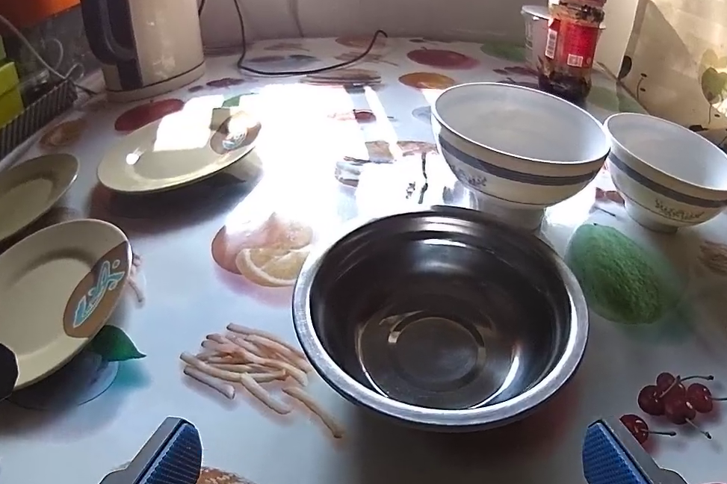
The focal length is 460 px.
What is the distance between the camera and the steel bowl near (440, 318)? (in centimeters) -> About 23.1 centimeters.
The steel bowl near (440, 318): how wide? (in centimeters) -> About 12.6 centimeters.
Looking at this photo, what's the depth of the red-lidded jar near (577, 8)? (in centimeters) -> About 40.0 centimeters.
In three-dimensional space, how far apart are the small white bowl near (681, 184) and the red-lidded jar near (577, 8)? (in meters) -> About 0.290 meters.
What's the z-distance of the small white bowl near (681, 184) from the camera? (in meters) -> About 0.237 meters.
